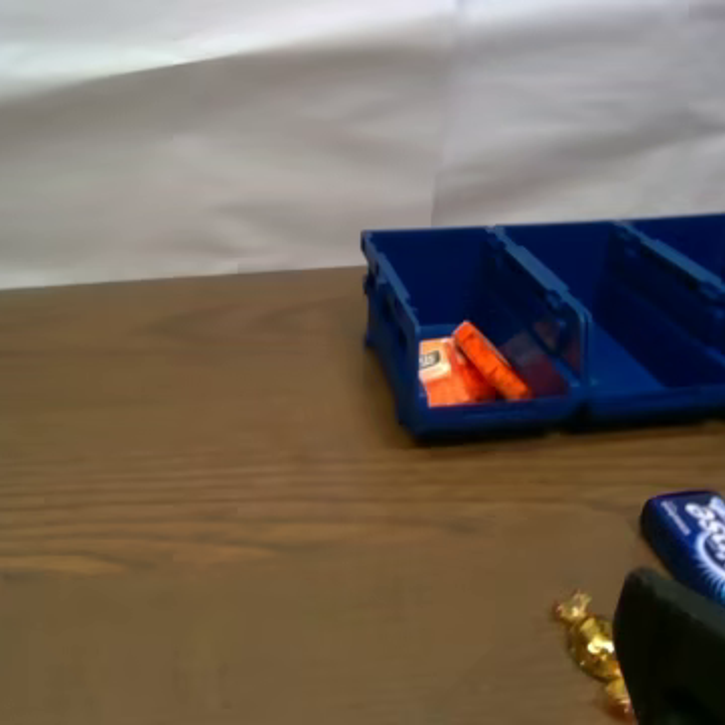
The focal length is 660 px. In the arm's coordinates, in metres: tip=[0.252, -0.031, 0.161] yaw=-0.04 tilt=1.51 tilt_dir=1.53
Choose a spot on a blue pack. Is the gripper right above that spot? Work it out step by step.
Blue pack: pixel (711, 550)
Where the gripper would land: below the picture
Gap right in the picture ≈ 0.180 m
Gap up in the picture ≈ 0.156 m
Picture right, in the arm's axes = (cos(yaw), sin(yaw)) = (cos(-0.04), sin(-0.04)) = (0.999, -0.040)
Picture up, in the arm's axes = (-sin(yaw), cos(yaw)) = (0.040, 0.999)
Move = gap right × picture right + gap up × picture up = 0.180 × (0.999, -0.040) + 0.156 × (0.040, 0.999) = (0.186, 0.149) m
Goal = tip + move = (0.252, -0.031) + (0.186, 0.149) = (0.438, 0.118) m
Length of the move = √(0.186² + 0.149²) = 0.238 m
Lined up (within 0.02 m)? 0.238 ≥ 0.02, so no
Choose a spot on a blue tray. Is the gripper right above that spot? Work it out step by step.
Blue tray: pixel (675, 315)
Where the gripper would land: below the picture
Gap right in the picture ≈ 0.233 m
Gap up in the picture ≈ 0.337 m
Picture right, in the arm's axes = (cos(yaw), sin(yaw)) = (cos(-0.04), sin(-0.04)) = (0.999, -0.040)
Picture up, in the arm's axes = (-sin(yaw), cos(yaw)) = (0.040, 0.999)
Move = gap right × picture right + gap up × picture up = 0.233 × (0.999, -0.040) + 0.337 × (0.040, 0.999) = (0.246, 0.327) m
Goal = tip + move = (0.252, -0.031) + (0.246, 0.327) = (0.498, 0.296) m
Length of the move = √(0.246² + 0.327²) = 0.409 m
Lined up (within 0.02 m)? 0.409 ≥ 0.02, so no
